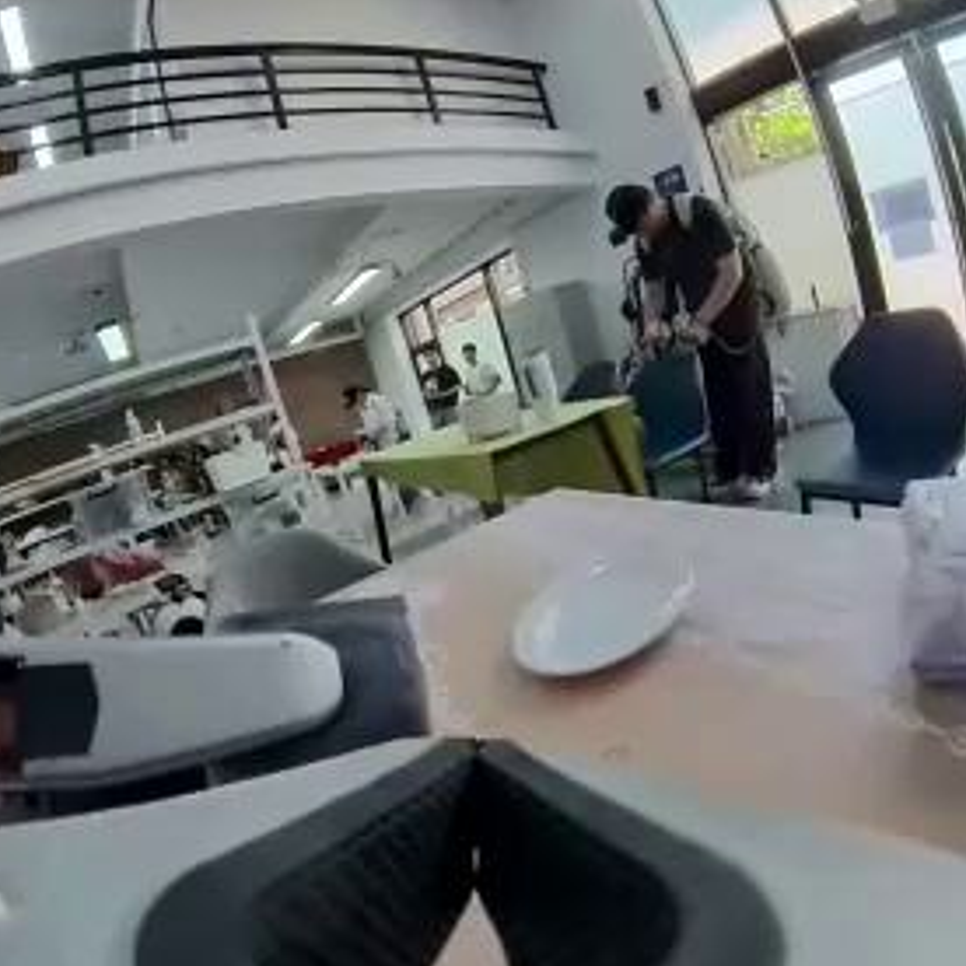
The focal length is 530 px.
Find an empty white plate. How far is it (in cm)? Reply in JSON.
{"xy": [600, 617], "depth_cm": 38.3}
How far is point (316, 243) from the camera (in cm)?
404.9
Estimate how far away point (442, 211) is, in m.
4.418
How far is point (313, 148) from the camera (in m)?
2.975
